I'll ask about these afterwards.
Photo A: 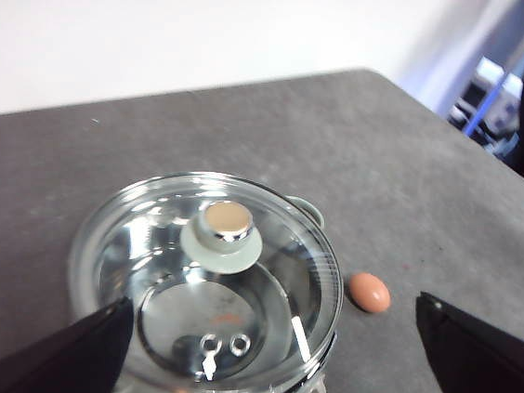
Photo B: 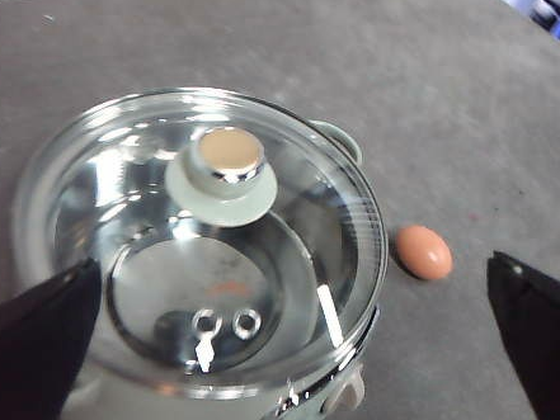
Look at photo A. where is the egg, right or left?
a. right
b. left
a
